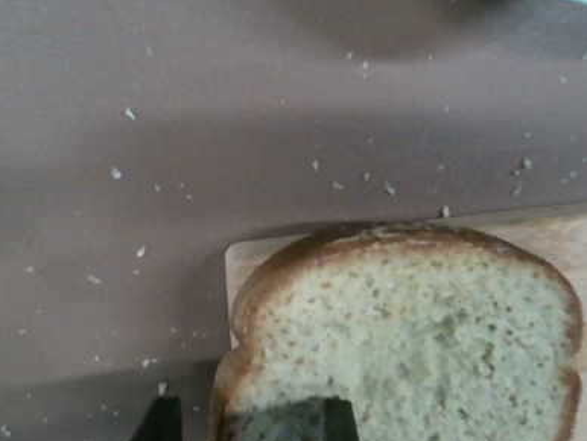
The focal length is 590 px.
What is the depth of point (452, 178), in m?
0.18
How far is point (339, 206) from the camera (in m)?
0.18
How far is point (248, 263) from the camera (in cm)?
16.6
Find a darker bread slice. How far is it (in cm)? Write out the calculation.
Location: (444, 330)
Endpoints: (213, 400), (573, 410)
Size in the image = sqrt((573 - 213)^2 + (410 - 400)^2) = 360 px
Actual size: about 10.7 cm
Distance from the camera = focal length * actual size / size in the image = 590 * 10.7 / 360 = 17.5 cm
